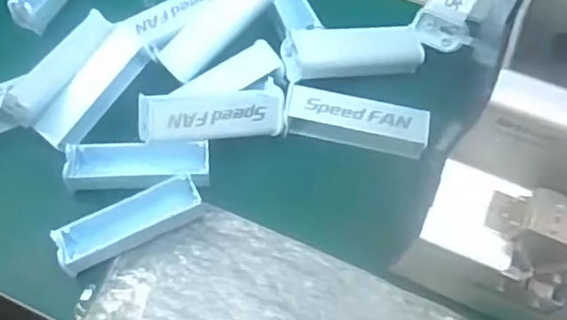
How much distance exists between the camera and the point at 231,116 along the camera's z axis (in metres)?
0.44

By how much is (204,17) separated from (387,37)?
138 mm

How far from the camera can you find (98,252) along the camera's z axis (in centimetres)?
41.0

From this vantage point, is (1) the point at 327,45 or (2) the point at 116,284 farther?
(1) the point at 327,45

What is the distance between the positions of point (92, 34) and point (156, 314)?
0.21 metres

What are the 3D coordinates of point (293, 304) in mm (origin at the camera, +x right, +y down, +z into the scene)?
(4, 96, 427)

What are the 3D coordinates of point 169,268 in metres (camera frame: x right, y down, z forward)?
(-0.079, 0.074, 0.425)

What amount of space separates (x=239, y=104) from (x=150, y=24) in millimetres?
107

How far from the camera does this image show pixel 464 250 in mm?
373

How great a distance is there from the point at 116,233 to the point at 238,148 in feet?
0.44

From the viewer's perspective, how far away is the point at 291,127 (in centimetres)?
47.7

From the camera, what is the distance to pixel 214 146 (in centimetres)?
50.6

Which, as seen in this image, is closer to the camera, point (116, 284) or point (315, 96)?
point (116, 284)

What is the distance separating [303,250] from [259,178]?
98 mm

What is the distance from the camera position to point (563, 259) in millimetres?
366

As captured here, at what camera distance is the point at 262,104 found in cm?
44.7

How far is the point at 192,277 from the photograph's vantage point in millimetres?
425

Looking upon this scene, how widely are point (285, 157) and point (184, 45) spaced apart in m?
0.13

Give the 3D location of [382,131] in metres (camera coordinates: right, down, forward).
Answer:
(0.067, -0.021, 0.461)

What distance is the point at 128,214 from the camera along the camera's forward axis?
42.8 centimetres
